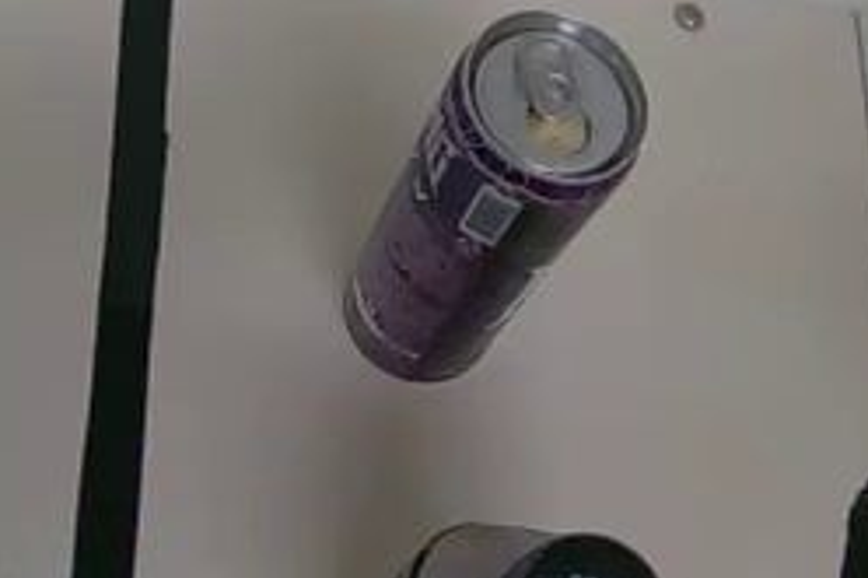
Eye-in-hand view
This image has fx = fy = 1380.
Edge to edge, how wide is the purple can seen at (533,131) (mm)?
53 millimeters
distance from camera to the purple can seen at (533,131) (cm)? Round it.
38 centimeters
